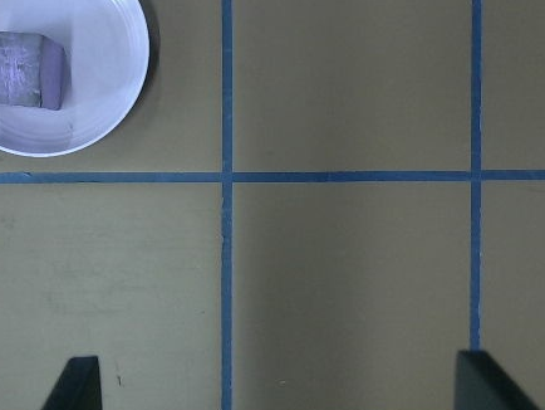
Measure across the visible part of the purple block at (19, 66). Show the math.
Real size ≈ 6.2 cm
Edge pixels: (16, 105), (23, 33)
Apparent size = √((23 - 16)² + (105 - 33)²) = 72 px
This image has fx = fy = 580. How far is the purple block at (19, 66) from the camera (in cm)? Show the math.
Distance from the camera = focal length · real size / apparent size = 580 · 6.2 / 72 = 49.9 cm
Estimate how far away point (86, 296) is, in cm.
55.5
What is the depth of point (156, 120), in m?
0.556
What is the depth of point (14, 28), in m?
0.551
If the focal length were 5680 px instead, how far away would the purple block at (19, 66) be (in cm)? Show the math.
Distance from the camera = focal length · real size / apparent size = 5680 · 6.2 / 72 = 489.1 cm
